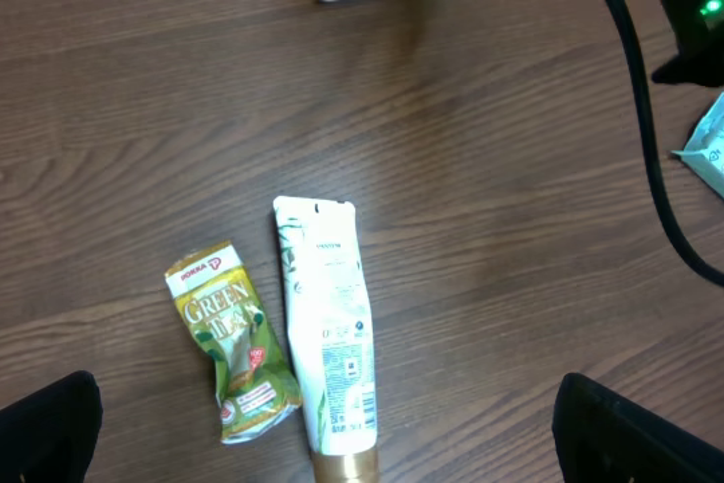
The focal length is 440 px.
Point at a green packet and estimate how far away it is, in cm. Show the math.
Position in the image: (258, 393)
Edge pixels: (203, 251), (265, 429)
Apparent size = √((265 - 203)² + (429 - 251)²) = 188 px
Physical size ≈ 12.7 cm
Distance = focal length × physical size / apparent size = 440 × 12.7 / 188 = 29.7 cm
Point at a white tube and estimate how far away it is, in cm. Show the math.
Position in the image: (329, 319)
Edge pixels: (290, 343), (371, 334)
Apparent size = √((371 - 290)² + (343 - 334)²) = 81 px
Physical size ≈ 5.9 cm
Distance = focal length × physical size / apparent size = 440 × 5.9 / 81 = 32.0 cm
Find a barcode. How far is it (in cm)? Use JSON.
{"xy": [368, 395], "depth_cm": 30.9}
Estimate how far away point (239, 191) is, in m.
0.358
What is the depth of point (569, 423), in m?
0.083
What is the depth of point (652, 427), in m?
0.068
